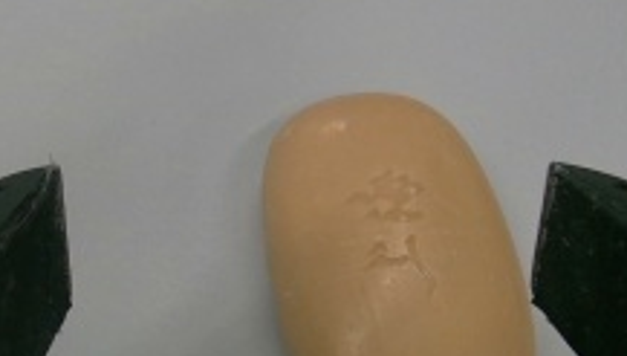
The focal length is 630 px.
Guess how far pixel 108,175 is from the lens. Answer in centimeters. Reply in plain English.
From where the picture was taken, pixel 108,175 is about 17.6 cm away.
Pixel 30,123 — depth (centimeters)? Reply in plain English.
The camera's distance to pixel 30,123 comes out to 18.3 cm.
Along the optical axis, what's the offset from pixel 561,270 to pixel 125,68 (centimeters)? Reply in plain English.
The camera's distance to pixel 125,68 is greater than its distance to pixel 561,270 by 9.9 cm.
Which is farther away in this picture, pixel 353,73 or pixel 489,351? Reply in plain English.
When pixel 353,73 and pixel 489,351 are compared by camera distance, the farther is pixel 353,73.
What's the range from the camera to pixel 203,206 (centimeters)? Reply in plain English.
In camera coordinates, pixel 203,206 has a depth of 17.3 cm.
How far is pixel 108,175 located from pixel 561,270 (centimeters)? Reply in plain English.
Pixel 561,270 lies at a distance from pixel 108,175 of about 12.5 cm.
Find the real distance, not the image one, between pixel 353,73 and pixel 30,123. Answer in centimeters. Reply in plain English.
A string stretched from pixel 353,73 to pixel 30,123 would measure 10.1 cm.
